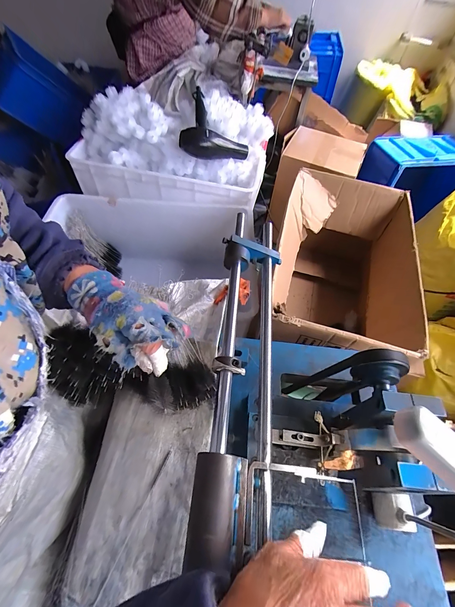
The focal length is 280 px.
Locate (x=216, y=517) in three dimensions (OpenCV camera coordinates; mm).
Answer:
(-9, 180, 238)

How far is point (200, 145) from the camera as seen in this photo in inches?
34.26

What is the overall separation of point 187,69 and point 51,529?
4.809ft

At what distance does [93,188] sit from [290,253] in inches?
27.00

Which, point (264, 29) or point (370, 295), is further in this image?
point (264, 29)

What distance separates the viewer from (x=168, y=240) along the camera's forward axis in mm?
959

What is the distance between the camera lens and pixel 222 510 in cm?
24.1

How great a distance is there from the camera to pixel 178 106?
1140 mm

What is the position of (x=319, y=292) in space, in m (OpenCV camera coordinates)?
(0.306, -0.037, 0.938)

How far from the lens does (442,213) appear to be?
888 millimetres

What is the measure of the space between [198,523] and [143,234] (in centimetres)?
87.0

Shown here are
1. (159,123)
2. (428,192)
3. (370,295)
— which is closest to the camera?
(370,295)

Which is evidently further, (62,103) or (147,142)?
(62,103)

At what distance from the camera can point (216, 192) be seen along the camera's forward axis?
883 mm

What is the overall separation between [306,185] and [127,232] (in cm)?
58.8

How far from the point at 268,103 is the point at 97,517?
145.5 centimetres

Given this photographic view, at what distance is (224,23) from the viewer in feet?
3.197

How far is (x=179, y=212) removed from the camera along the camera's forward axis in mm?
903

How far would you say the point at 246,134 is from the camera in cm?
99.2

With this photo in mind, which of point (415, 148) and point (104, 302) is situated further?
point (415, 148)

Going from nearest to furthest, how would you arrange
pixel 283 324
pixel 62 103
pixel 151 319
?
pixel 151 319 < pixel 283 324 < pixel 62 103

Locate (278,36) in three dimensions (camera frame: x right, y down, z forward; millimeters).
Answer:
(199, -1039, 1096)

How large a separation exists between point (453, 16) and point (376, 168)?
1.463m
